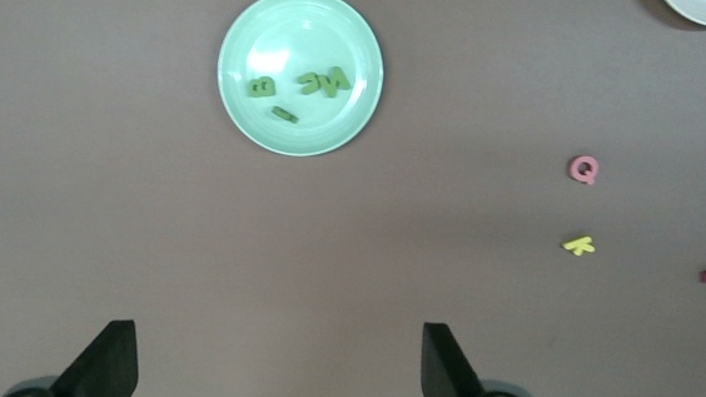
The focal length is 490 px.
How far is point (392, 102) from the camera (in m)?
0.61
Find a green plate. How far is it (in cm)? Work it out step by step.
Position in the image: (281, 30)
Endpoints: (241, 13), (360, 132)
Apparent size = √((360 − 241)² + (132 − 13)²) = 168 px
Physical size ≈ 20.3 cm
Depth = focal length × physical size / apparent size = 490 × 20.3 / 168 = 59.2 cm
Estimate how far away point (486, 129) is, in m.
0.61
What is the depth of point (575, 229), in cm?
63.0
